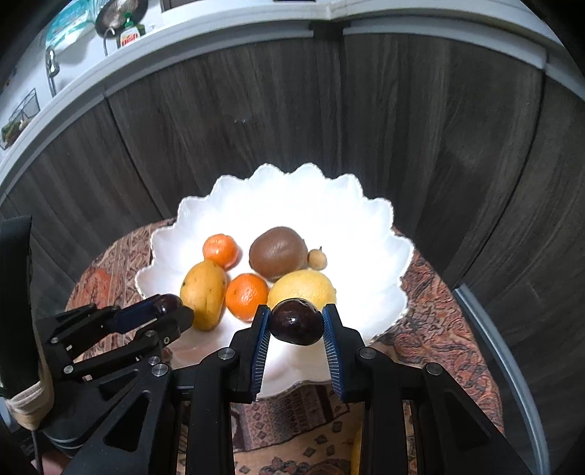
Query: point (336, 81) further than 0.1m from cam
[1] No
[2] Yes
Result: 2
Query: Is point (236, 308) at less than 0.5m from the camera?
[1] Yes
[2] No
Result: 1
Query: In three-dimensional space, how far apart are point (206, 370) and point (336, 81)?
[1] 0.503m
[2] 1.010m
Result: 1
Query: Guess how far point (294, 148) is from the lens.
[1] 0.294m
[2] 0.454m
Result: 2
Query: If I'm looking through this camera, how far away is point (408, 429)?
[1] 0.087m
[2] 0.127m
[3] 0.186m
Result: 2
